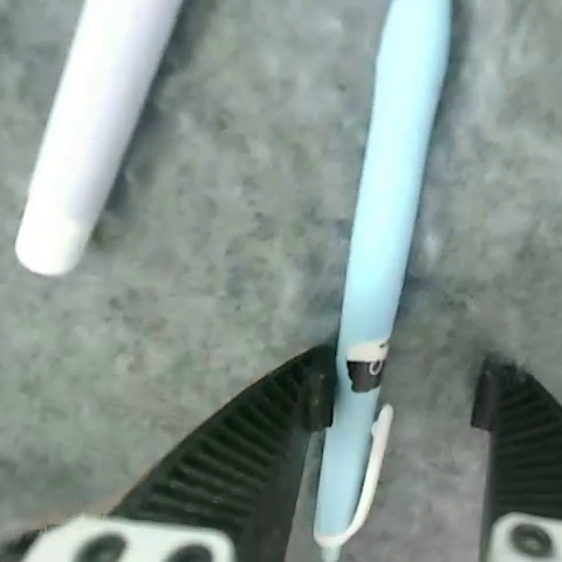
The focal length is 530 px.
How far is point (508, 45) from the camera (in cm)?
9.0
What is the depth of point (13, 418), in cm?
12.9
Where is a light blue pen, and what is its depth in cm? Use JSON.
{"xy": [395, 199], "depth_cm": 9.6}
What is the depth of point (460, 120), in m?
0.10
